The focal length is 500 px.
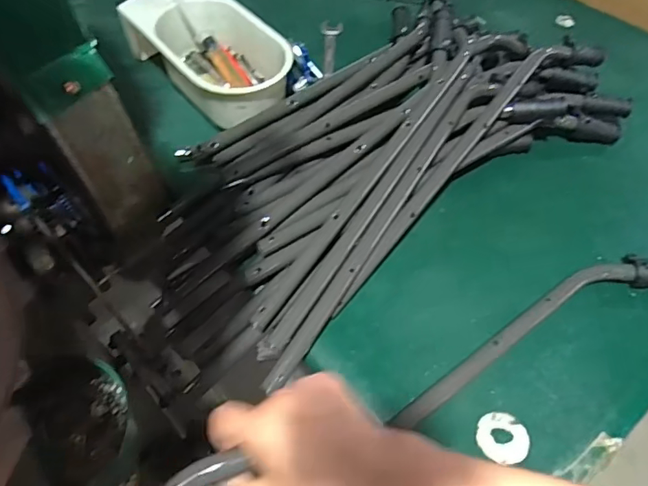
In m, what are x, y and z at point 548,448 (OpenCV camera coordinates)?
(0.208, 0.191, 0.477)

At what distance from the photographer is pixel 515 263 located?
1.948 feet

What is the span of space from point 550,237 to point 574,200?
7.6cm

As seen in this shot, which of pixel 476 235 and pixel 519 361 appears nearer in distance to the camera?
pixel 519 361

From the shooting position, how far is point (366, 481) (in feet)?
1.031

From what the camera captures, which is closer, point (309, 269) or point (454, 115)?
point (309, 269)

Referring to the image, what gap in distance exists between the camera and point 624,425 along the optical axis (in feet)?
1.584

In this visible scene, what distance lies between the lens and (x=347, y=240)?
551mm

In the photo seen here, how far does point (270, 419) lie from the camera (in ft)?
1.095

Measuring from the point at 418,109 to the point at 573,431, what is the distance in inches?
15.46

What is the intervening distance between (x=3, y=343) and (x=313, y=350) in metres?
0.370

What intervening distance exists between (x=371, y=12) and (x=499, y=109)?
402 millimetres

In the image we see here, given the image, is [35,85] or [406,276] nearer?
[35,85]

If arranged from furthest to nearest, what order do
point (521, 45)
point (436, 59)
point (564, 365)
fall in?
point (521, 45), point (436, 59), point (564, 365)

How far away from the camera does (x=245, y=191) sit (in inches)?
24.34

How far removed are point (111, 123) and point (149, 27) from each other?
285 mm

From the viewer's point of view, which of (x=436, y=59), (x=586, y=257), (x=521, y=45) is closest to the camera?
(x=586, y=257)

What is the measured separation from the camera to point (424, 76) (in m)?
0.673

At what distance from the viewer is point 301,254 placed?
541mm

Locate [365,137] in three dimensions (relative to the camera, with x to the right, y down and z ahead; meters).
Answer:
(0.052, -0.132, 0.620)

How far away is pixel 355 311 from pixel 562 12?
70.3 centimetres

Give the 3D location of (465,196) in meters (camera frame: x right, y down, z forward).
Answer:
(0.179, -0.060, 0.639)

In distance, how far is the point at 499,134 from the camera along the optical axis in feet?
2.123
